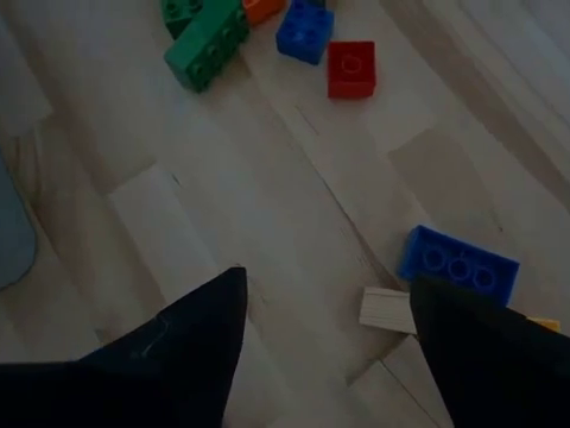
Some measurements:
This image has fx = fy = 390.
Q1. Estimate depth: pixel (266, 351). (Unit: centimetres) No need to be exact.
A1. 25 cm

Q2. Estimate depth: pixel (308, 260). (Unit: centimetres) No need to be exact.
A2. 26 cm

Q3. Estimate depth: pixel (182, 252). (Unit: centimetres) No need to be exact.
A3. 27 cm

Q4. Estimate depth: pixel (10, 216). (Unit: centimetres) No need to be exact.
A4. 25 cm

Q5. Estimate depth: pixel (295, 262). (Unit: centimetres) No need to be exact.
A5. 26 cm

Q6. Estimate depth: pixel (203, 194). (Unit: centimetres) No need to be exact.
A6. 27 cm

